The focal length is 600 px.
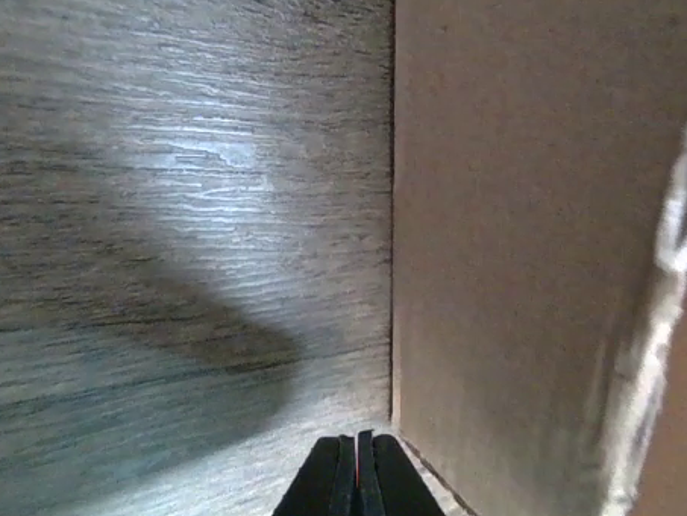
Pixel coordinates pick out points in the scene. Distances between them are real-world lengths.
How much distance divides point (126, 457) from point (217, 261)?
0.109 ft

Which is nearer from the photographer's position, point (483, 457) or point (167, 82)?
point (167, 82)

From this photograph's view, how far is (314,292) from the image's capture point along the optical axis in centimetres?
9.4

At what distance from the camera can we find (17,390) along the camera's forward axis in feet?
0.240

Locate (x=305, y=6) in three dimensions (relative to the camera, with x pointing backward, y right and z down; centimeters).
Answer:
(-7.1, -0.5, -3.0)

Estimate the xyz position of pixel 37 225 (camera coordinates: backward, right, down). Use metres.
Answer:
(-0.066, -0.034, -0.004)

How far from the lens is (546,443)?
0.235 feet

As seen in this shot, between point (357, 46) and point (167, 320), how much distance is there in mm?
45

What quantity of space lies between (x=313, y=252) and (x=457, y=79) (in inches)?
1.37

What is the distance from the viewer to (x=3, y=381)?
72 mm

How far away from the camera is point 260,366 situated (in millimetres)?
94

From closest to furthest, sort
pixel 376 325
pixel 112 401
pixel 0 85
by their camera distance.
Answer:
1. pixel 0 85
2. pixel 112 401
3. pixel 376 325

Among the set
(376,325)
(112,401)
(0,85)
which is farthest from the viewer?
(376,325)

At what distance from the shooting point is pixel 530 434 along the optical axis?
0.074 metres

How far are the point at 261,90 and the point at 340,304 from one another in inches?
1.53

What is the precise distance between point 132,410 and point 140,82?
0.151ft

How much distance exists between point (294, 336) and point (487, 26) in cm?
5.5

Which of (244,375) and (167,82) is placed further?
(244,375)

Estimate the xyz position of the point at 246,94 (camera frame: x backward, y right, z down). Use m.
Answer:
(-0.072, -0.012, -0.020)

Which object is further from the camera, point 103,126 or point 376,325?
point 376,325

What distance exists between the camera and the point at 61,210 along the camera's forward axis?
0.218 feet

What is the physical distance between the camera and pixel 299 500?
0.069m

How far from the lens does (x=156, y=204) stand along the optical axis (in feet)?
0.238
